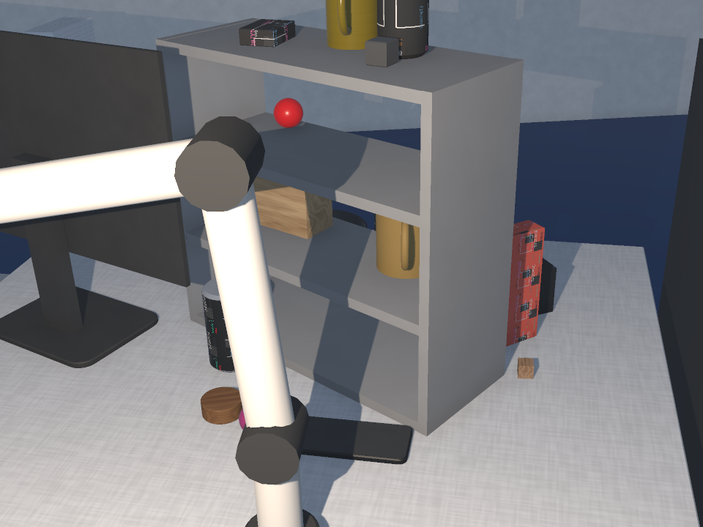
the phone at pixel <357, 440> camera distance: 41.6 in
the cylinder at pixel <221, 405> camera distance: 43.5 in
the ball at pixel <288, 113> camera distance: 48.2 in
